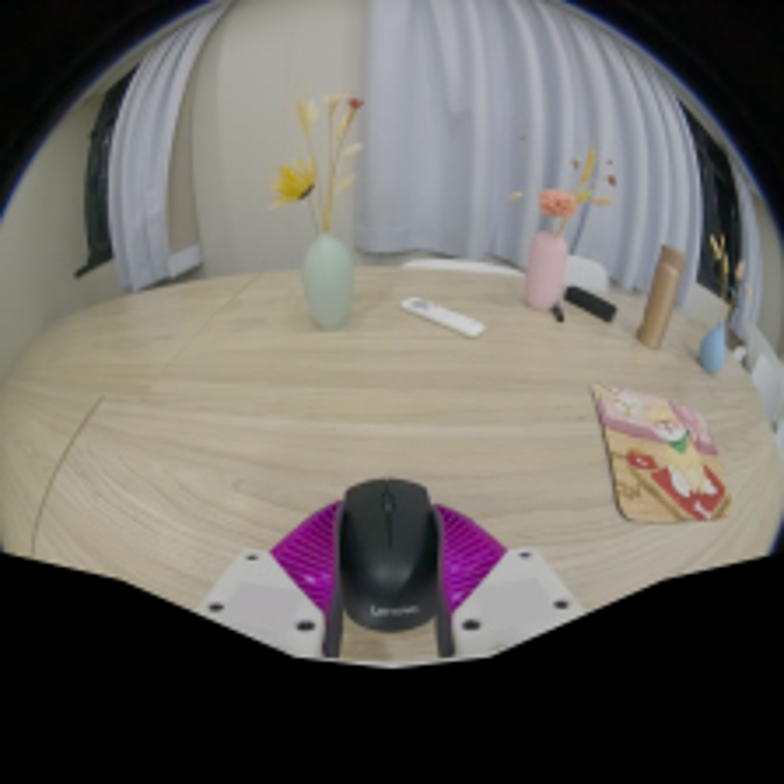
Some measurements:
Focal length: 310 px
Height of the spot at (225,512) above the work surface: 0.0 cm
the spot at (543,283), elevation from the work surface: 5.9 cm
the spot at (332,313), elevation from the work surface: 2.8 cm
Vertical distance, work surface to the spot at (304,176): 22.2 cm
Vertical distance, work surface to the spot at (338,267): 9.5 cm
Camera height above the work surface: 20.8 cm
